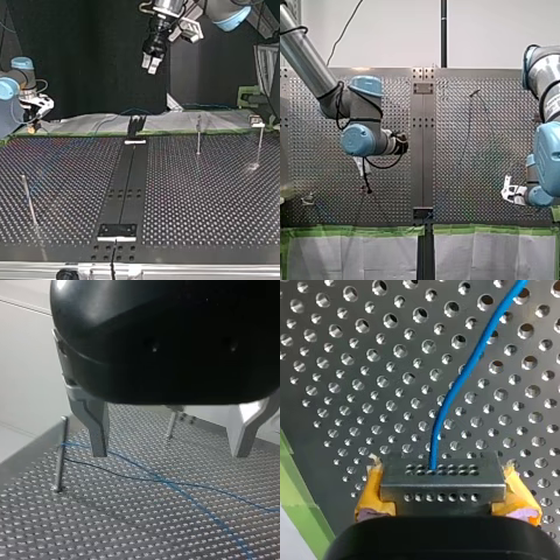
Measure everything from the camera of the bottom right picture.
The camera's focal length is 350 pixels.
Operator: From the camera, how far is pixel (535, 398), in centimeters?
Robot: 22.7 cm
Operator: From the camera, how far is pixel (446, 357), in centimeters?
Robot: 23.1 cm
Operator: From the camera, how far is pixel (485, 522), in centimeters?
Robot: 8.5 cm
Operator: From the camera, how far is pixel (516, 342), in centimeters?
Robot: 21.0 cm
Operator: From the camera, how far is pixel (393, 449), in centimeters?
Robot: 28.6 cm
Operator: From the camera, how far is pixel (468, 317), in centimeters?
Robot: 20.9 cm
